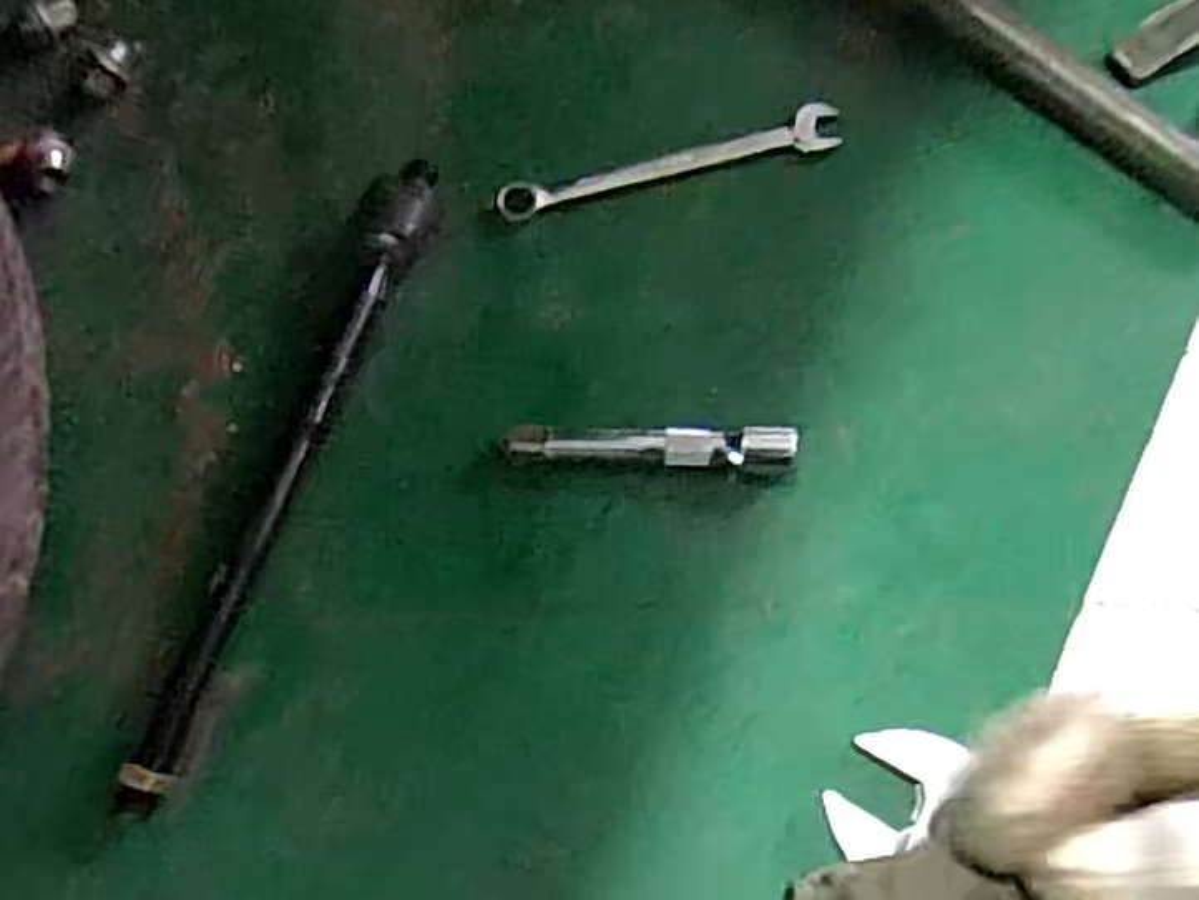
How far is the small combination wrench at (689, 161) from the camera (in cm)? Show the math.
Opposite edges: (492, 207), (833, 122)
Physical size parallel to the image plane ~ 16.7 cm
Size in pixels = sqrt((833 - 492)**2 + (207 - 122)**2) = 351 px
Focal length ~ 1140 px
Depth = focal length * physical size / size in pixels = 1140 * 16.7 / 351 = 54.2 cm
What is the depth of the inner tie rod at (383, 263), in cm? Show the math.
Opposite edges: (422, 160), (121, 814)
Physical size parallel to the image plane ~ 30.8 cm
Size in pixels = sqrt((422 - 121)**2 + (814 - 160)**2) = 720 px
Depth = focal length * physical size / size in pixels = 1140 * 30.8 / 720 = 48.8 cm
